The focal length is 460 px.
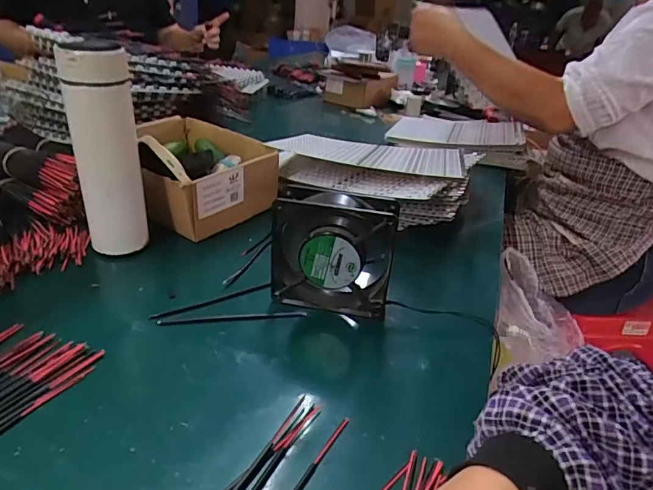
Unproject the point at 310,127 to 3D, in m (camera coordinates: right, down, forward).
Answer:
(-0.049, -0.369, 1.450)

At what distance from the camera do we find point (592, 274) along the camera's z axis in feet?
2.802

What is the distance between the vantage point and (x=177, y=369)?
0.393m

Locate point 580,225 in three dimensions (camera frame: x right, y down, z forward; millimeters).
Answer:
(499, -39, 903)

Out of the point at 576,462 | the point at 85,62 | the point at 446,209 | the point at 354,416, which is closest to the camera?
the point at 576,462

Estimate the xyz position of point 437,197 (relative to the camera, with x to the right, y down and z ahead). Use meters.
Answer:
(0.149, -0.063, 0.613)

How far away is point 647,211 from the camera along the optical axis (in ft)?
2.770

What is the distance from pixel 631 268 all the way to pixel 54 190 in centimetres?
93.5

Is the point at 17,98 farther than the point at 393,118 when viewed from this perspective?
No

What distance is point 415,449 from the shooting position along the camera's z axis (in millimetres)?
336

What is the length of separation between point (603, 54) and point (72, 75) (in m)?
0.766

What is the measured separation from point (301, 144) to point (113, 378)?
52.1 cm

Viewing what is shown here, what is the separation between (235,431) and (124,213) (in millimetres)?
294

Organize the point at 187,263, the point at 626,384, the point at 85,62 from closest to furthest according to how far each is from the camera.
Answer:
the point at 626,384
the point at 85,62
the point at 187,263

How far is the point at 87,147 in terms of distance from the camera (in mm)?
471

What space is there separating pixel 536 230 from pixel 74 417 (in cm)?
86.6

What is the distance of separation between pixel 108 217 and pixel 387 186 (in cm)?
35.4

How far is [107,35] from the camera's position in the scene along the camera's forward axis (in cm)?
93.4

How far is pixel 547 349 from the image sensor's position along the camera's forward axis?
0.766 metres

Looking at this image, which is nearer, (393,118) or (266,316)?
(266,316)

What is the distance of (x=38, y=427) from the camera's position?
33.1cm

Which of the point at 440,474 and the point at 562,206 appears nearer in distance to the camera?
the point at 440,474

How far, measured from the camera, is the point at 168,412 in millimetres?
353
